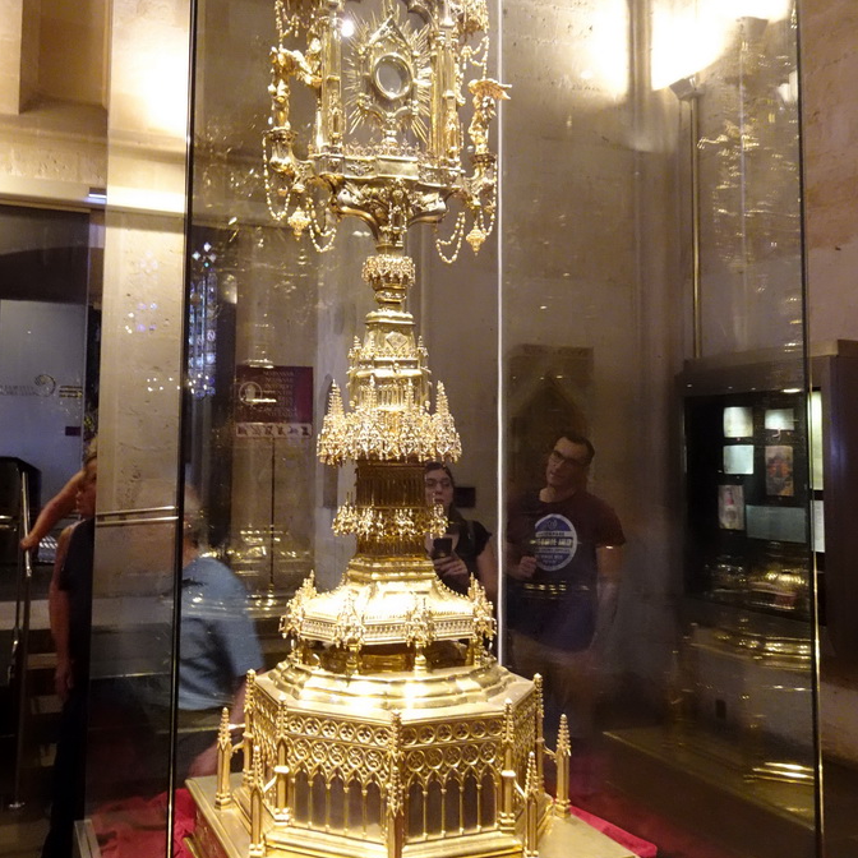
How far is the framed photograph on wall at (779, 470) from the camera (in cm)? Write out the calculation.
Edges: (779, 444), (780, 497)
Real size ≈ 17.8 cm
Apparent size = sqrt((780 - 779)^2 + (497 - 444)^2) = 53 px
Focal length ≈ 910 px
Depth = focal length * real size / apparent size = 910 * 17.8 / 53 = 305.6 cm
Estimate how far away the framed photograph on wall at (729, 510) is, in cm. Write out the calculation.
Edges: (731, 484), (731, 531)
Real size ≈ 16.7 cm
Apparent size = 531 - 484 = 47 px
Depth = focal length * real size / apparent size = 910 * 16.7 / 47 = 323.3 cm
